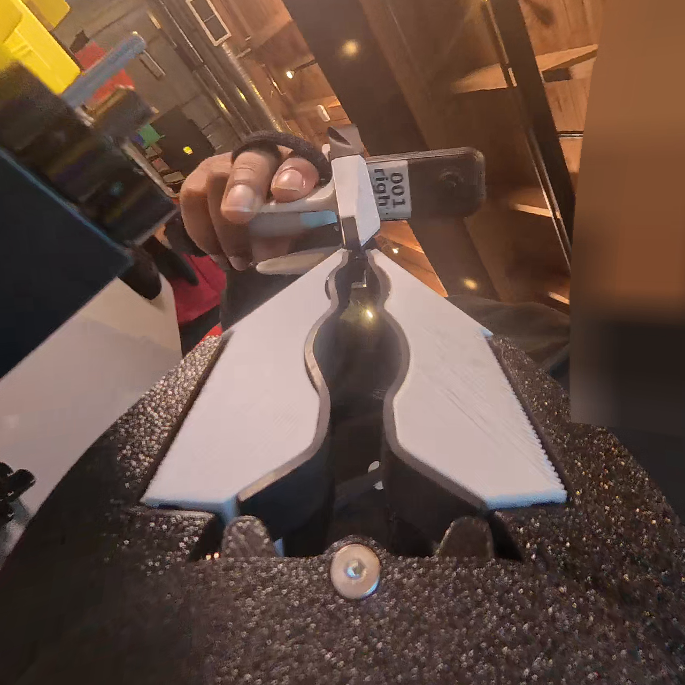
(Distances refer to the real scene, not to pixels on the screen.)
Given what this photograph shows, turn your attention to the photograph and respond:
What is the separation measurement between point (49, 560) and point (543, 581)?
0.063 metres

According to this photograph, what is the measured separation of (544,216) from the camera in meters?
3.972

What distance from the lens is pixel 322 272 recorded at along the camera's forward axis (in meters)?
0.118

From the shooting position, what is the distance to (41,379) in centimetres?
22.3

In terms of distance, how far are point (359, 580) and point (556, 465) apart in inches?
1.43

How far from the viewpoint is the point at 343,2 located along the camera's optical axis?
338.1 centimetres

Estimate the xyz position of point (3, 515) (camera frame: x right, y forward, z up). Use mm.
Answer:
(-102, 145, -51)

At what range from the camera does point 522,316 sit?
383 mm

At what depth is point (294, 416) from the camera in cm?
8.0

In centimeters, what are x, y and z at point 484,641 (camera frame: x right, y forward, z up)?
(1.6, 4.9, -3.2)

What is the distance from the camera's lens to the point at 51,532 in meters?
0.065

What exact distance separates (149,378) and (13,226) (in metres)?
0.307

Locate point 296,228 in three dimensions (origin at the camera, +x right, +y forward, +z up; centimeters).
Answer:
(-2.4, 23.3, 6.5)

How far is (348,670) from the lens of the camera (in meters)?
0.048

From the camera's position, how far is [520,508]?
6.5cm

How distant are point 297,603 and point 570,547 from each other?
0.120 feet
